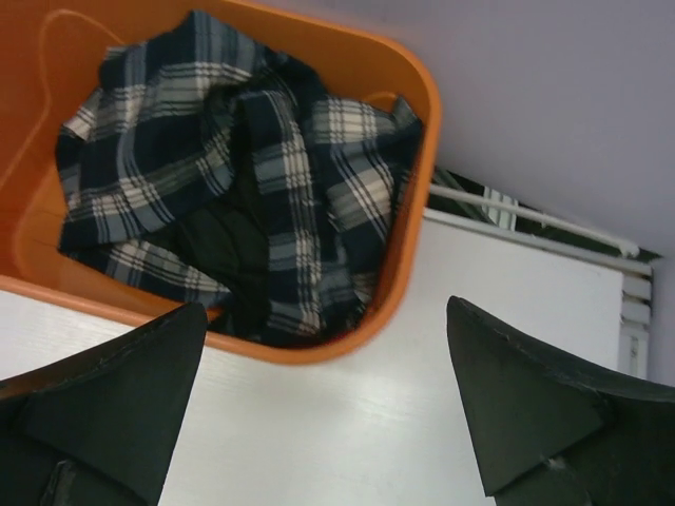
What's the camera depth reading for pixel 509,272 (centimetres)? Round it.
47 centimeters
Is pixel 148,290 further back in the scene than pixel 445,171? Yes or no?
no
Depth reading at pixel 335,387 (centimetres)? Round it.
41 centimeters
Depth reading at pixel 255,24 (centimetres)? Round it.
35 centimeters
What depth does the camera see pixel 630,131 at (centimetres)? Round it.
34 centimeters
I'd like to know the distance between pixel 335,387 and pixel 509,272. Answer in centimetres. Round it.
23 centimeters
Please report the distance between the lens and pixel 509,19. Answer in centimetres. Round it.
29 centimeters
